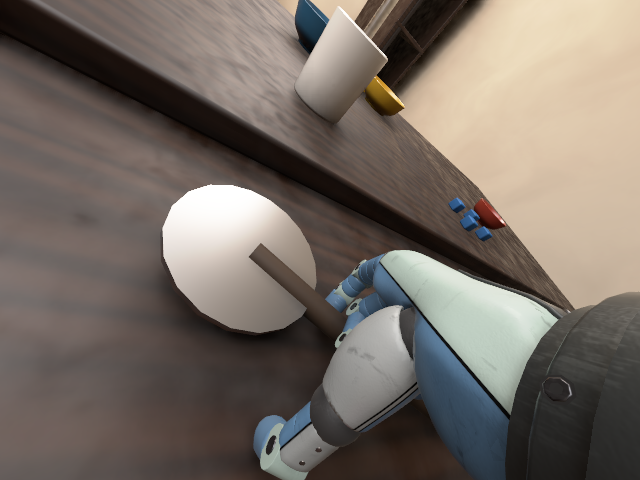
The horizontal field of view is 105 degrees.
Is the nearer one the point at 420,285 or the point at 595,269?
the point at 420,285

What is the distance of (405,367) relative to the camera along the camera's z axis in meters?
0.067

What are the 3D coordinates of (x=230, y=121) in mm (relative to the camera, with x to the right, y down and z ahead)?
(-71, -94, 195)

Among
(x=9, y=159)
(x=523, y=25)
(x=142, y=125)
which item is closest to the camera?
(x=9, y=159)

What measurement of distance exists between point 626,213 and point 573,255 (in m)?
0.217

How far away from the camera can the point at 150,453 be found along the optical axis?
8.7 centimetres

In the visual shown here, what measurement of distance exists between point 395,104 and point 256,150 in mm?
521

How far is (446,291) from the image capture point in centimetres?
6.7

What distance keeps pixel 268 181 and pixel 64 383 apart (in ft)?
0.583

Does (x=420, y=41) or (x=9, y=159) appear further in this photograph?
(x=420, y=41)

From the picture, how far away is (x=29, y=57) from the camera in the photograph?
5.73 inches

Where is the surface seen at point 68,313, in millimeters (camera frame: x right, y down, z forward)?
(-97, 28, 94)

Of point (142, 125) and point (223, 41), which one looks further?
point (223, 41)

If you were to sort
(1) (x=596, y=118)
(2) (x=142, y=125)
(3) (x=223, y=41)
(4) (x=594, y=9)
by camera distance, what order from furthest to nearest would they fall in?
(4) (x=594, y=9) > (1) (x=596, y=118) > (3) (x=223, y=41) > (2) (x=142, y=125)

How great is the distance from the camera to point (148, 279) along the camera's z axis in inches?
4.65

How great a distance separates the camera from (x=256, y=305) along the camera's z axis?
119mm

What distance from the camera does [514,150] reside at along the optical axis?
51.66 inches

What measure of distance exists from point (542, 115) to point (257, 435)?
1.789 meters

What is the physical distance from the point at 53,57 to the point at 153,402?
0.211 metres

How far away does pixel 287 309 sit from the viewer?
131mm

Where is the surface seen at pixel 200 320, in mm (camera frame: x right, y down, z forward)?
(-59, 40, 122)

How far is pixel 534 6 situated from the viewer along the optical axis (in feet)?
4.809

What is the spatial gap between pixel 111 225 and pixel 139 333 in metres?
0.057
